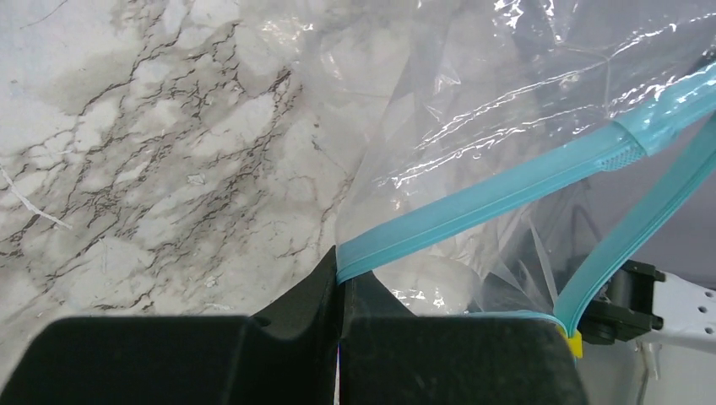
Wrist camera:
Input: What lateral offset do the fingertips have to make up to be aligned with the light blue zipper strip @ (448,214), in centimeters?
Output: right: 3.6
